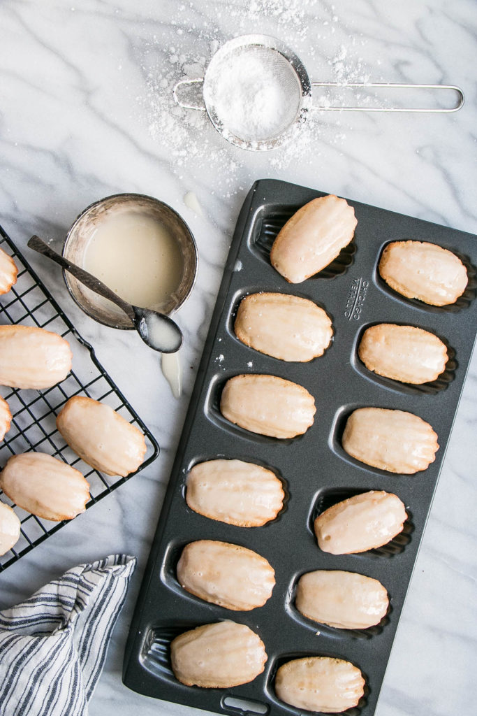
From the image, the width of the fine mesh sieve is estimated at 8.0 centimetres.
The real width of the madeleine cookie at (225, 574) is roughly 4.5 centimetres.
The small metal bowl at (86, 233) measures 9.6 centimetres across.
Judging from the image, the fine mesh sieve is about 21.5 centimetres long.
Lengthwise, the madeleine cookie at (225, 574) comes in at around 7.0 centimetres.
